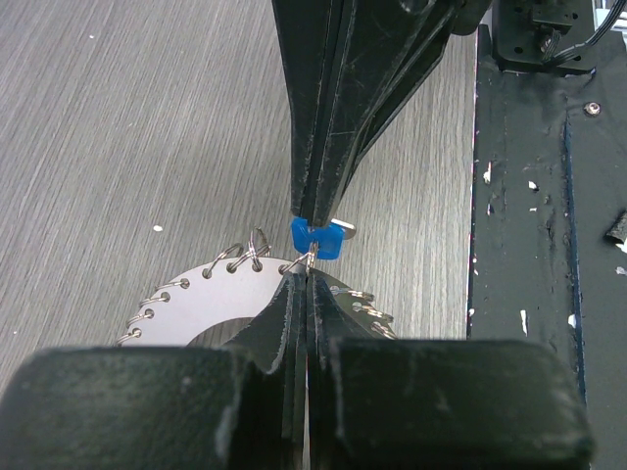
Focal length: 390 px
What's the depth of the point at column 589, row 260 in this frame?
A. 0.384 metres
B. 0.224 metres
B
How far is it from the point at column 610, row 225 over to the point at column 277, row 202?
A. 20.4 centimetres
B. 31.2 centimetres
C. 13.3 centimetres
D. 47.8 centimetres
A
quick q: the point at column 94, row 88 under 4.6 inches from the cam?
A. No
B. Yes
A
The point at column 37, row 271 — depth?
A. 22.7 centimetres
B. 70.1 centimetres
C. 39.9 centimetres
A
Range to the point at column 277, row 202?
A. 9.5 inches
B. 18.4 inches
A
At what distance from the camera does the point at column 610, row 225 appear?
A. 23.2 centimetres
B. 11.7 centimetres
A
